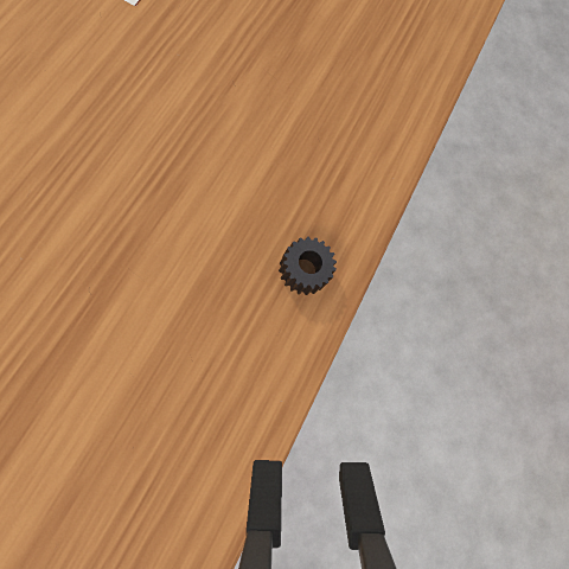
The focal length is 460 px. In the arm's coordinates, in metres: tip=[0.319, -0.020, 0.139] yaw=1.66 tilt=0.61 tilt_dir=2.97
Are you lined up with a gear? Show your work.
Gear: pixel (313, 256)
Going straight down, the gripper lands at: (264, 444)
Gap right in the image: about 0.025 m
Gap up in the image: about 0.106 m
Image right, in the arm's axes = (cos(yaw), sin(yaw)) = (cos(1.66), sin(1.66)) = (-0.089, 0.996)
Image up, in the arm's axes = (-sin(yaw), cos(yaw)) = (-0.996, -0.089)
Move = gap right * image right + gap up * image up = 0.025 * (-0.089, 0.996) + 0.106 * (-0.996, -0.089) = (-0.108, 0.015) m
Target = tip + move = (0.319, -0.020) + (-0.108, 0.015) = (0.211, -0.005) m
Length of the move = sqrt((-0.108)^2 + 0.015^2) = 0.109 m
Lined up (within 0.02 m)? 0.109 >= 0.02, so no
